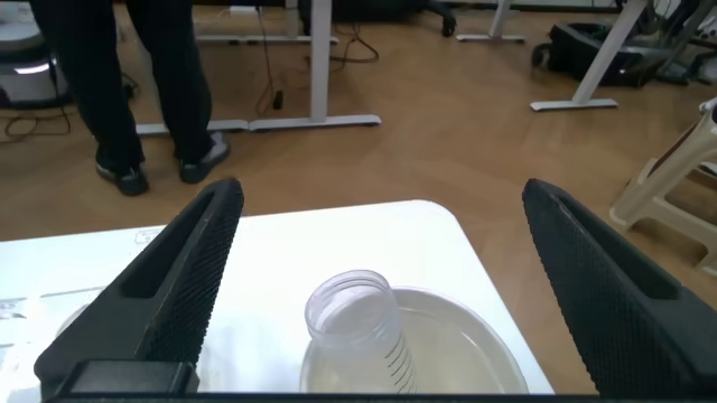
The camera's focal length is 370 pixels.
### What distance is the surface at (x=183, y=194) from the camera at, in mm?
Approximately 1276 mm.

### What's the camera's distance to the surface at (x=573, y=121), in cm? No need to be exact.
Roughly 193 cm.

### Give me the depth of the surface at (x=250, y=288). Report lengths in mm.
Its depth is about 243 mm.

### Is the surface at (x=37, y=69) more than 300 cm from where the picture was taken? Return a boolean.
False

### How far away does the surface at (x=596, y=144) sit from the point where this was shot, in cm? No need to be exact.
I'd say 179 cm.

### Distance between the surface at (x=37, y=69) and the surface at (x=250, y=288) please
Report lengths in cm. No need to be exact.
Around 182 cm.

